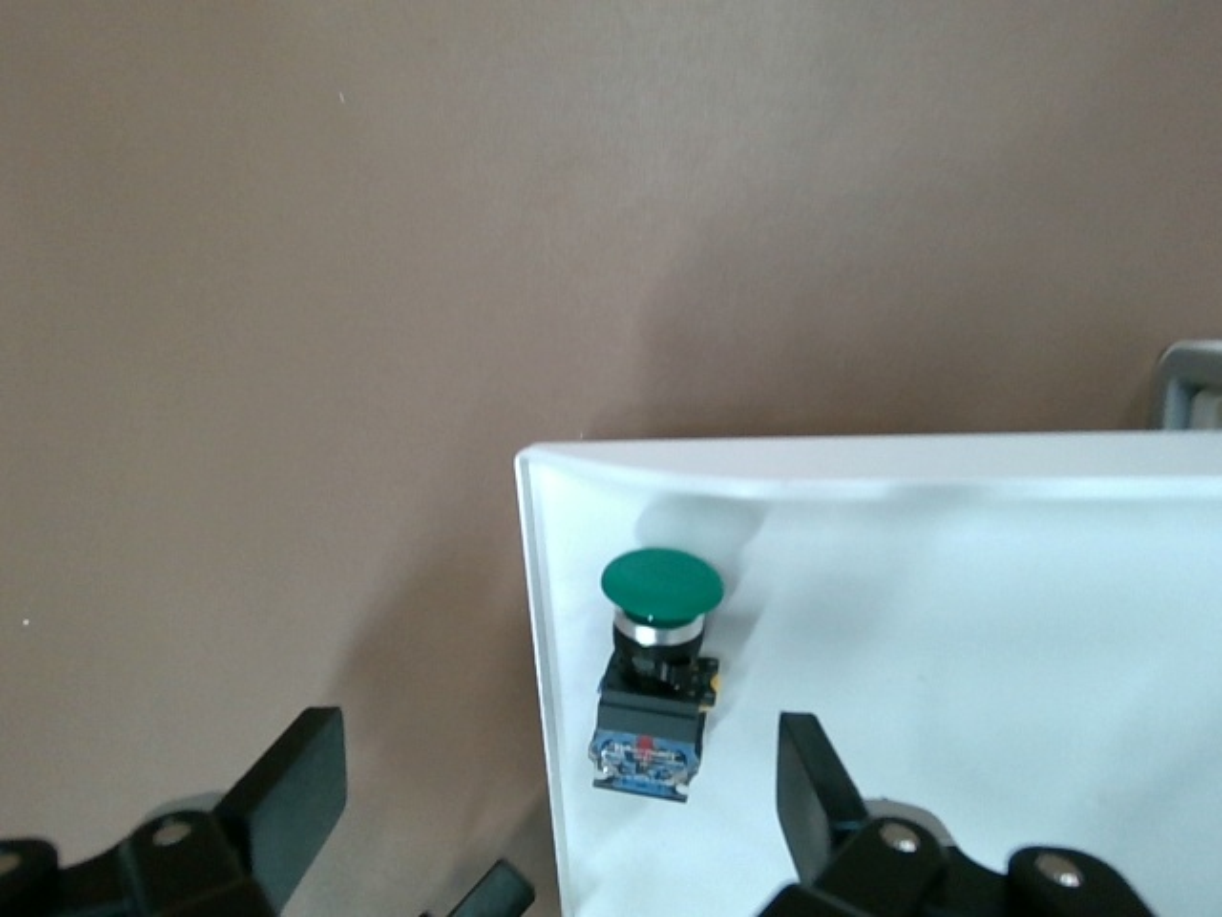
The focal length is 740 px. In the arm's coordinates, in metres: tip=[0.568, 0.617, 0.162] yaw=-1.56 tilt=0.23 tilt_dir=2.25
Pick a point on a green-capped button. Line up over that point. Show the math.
Green-capped button: at (663, 587)
Where the gripper would land: (623, 586)
Gap right in the picture ≈ 0.012 m
Gap up in the picture ≈ -0.001 m
Picture right, in the arm's axes = (cos(yaw), sin(yaw)) = (cos(-1.56), sin(-1.56)) = (0.011, -1.000)
Picture up, in the arm's axes = (-sin(yaw), cos(yaw)) = (1.000, 0.011)
Move = gap right * picture right + gap up * picture up = 0.012 * (0.011, -1.000) + (-0.001) * (1.000, 0.011) = (-0.001, -0.012) m
Target = tip + move = (0.568, 0.617) + (-0.001, -0.012) = (0.567, 0.605) m
Length of the move = sqrt((-0.001)^2 + (-0.012)^2) = 0.012 m
Already lined up (within 0.02 m)? 0.012 < 0.02, so yes
